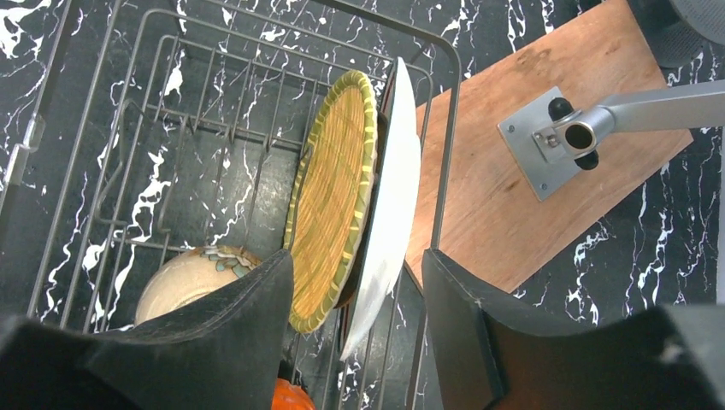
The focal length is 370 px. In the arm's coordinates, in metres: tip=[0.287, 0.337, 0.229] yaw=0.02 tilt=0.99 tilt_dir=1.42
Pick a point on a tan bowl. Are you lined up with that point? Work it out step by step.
Tan bowl: at (207, 266)
Going straight down, the gripper lands at: (341, 254)
Offset right in the image ≈ -0.074 m
Offset up in the image ≈ -0.011 m
Image right, in the arm's axes = (cos(yaw), sin(yaw)) = (cos(0.02), sin(0.02)) = (1.000, 0.020)
Image up, in the arm's axes = (-sin(yaw), cos(yaw)) = (-0.020, 1.000)
Move = offset right × image right + offset up × image up = -0.074 × (1.000, 0.020) + (-0.011) × (-0.020, 1.000) = (-0.074, -0.012) m
New position = tip + move = (0.287, 0.337) + (-0.074, -0.012) = (0.213, 0.325) m
Distance to move = √((-0.074)² + (-0.012)²) = 0.075 m
Lined up (within 0.02 m)? 0.075 ≥ 0.02, so no
